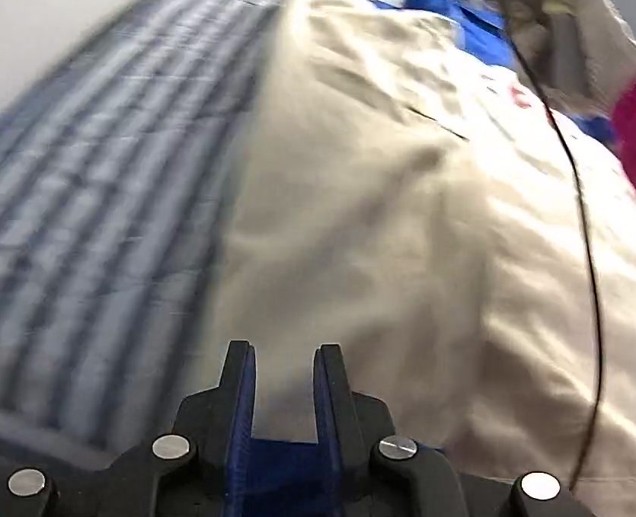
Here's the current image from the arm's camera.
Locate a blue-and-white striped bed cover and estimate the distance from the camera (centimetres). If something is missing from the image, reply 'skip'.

(97, 184), 21.3 centimeters

